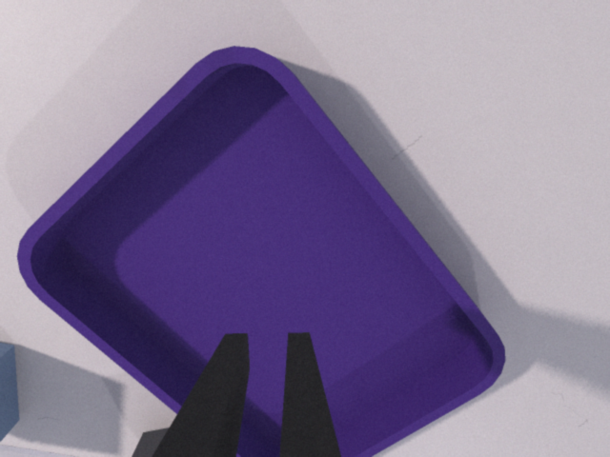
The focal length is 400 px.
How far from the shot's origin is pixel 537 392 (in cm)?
21.4

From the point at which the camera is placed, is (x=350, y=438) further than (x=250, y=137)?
Yes

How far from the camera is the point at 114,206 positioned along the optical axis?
0.583 ft

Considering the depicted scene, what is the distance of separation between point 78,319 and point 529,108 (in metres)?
0.211

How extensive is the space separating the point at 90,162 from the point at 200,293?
0.077m

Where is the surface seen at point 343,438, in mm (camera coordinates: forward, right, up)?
(213, 21, -113)

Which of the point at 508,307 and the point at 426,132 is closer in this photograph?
the point at 426,132

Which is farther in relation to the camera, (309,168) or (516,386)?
(516,386)

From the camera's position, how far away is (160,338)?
0.202 metres

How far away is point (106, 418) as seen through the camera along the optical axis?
0.225m

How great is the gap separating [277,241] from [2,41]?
0.137m

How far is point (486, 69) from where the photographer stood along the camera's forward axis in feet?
0.520

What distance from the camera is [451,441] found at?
0.227 meters

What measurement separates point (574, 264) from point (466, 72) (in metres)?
0.105

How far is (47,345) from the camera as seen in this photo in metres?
0.208

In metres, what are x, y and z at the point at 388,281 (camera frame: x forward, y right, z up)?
(0.189, 0.040, -0.025)

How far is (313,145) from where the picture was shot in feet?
0.548
